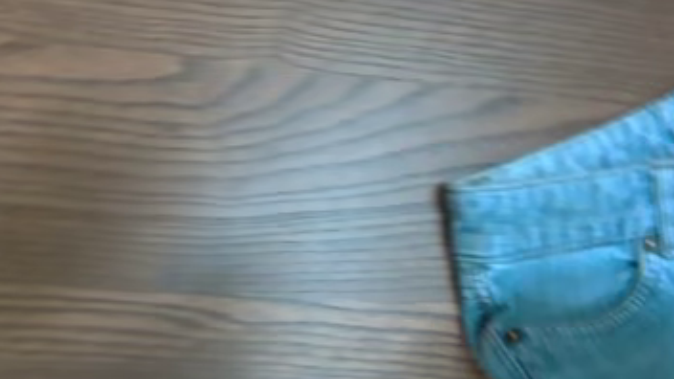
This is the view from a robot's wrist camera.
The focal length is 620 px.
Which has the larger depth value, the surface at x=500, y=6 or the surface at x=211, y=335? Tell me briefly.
the surface at x=500, y=6
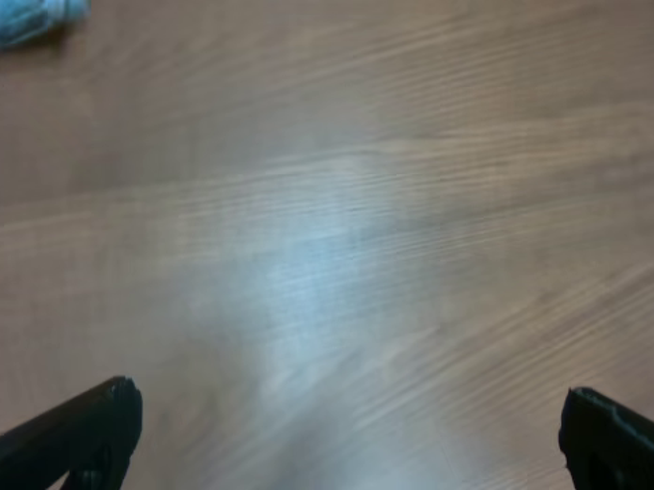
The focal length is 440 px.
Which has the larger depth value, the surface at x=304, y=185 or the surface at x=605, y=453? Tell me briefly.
the surface at x=304, y=185
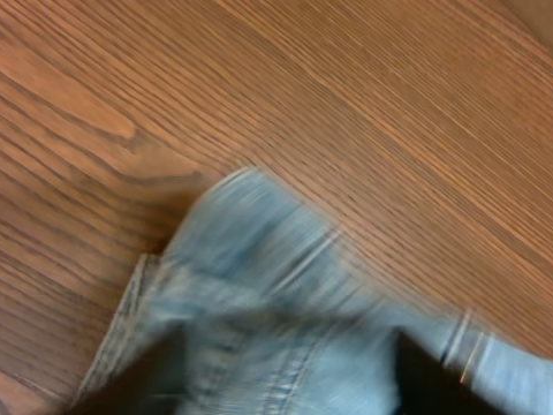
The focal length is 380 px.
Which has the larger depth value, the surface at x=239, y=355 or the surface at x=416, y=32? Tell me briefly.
the surface at x=416, y=32
